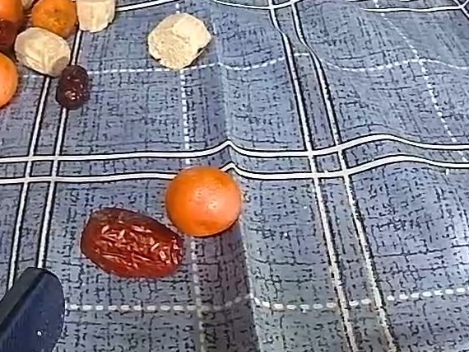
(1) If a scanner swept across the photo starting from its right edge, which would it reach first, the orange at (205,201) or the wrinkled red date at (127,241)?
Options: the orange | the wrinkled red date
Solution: the orange
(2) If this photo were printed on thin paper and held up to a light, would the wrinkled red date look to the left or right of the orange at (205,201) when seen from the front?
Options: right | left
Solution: left
